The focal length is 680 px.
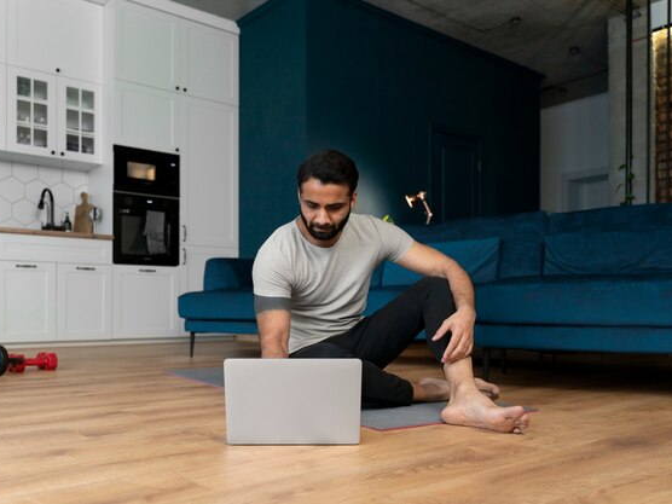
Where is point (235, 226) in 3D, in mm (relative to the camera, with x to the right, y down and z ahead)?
(-939, -236, 6341)

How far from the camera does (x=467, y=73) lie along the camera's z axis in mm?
7238

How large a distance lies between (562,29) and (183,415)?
6219 mm

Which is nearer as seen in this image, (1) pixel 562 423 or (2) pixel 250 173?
(1) pixel 562 423

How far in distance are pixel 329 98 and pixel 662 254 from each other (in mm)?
3308

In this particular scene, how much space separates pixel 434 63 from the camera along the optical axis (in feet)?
22.6

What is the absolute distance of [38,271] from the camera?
200 inches

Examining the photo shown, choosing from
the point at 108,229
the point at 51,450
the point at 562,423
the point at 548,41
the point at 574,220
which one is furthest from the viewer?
the point at 548,41

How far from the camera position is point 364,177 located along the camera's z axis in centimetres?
616

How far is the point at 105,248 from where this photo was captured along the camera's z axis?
17.9ft

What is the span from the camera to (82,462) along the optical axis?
1.48m

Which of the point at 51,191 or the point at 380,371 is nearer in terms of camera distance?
the point at 380,371

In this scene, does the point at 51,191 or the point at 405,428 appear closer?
the point at 405,428

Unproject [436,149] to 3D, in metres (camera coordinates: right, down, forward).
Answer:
(1.01, -1.03, 6.89)

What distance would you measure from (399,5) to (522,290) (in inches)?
163

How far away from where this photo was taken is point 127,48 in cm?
571

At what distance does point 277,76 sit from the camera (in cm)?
600

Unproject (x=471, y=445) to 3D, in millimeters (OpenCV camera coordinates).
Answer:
(328, 467, 1659)

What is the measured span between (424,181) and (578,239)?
10.7ft

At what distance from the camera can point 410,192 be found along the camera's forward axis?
6614 mm

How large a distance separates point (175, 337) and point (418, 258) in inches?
162

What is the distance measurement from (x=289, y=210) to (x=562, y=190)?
461 centimetres

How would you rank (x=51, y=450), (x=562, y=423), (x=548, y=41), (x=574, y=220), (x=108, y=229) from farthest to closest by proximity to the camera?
(x=548, y=41) → (x=108, y=229) → (x=574, y=220) → (x=562, y=423) → (x=51, y=450)
